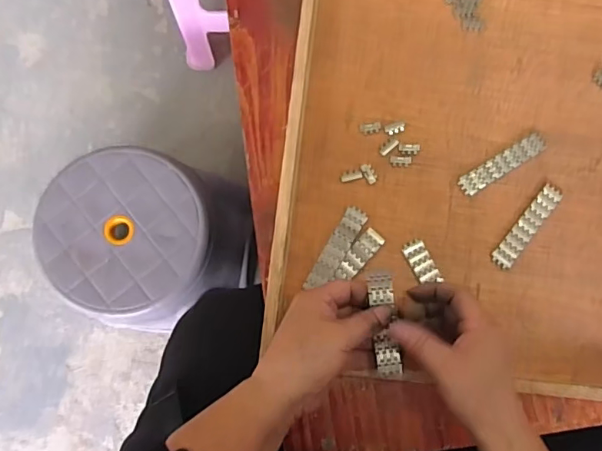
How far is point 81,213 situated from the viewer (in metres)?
0.786

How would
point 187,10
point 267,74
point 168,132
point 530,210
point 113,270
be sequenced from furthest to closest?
point 168,132
point 187,10
point 113,270
point 267,74
point 530,210

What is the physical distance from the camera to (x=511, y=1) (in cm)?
49.0

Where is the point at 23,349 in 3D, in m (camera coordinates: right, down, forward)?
(-0.513, 0.238, 1.022)

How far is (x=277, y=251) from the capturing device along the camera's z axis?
0.452m

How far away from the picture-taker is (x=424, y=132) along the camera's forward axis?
1.560 feet

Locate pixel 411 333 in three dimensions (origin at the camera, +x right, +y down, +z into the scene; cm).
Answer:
(8.3, 8.0, 36.5)

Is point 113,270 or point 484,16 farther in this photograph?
point 113,270

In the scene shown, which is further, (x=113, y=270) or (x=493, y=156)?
(x=113, y=270)

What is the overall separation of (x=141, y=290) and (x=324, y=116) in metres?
0.419

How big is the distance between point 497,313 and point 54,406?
89.0 centimetres

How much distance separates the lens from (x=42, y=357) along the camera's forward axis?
1022 millimetres

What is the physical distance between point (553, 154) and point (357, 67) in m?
0.203

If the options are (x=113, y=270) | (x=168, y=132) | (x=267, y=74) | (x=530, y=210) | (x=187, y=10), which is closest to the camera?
(x=530, y=210)

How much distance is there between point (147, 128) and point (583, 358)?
921 millimetres

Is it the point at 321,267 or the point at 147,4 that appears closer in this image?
the point at 321,267

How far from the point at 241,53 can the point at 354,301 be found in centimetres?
27.5

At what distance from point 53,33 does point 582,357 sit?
1.150 metres

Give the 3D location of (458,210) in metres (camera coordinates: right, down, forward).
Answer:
(0.148, -0.013, 0.459)

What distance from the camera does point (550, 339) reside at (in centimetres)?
43.1

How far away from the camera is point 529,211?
45.1 centimetres

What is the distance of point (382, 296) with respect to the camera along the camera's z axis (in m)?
0.395

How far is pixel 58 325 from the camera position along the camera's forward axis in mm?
1022
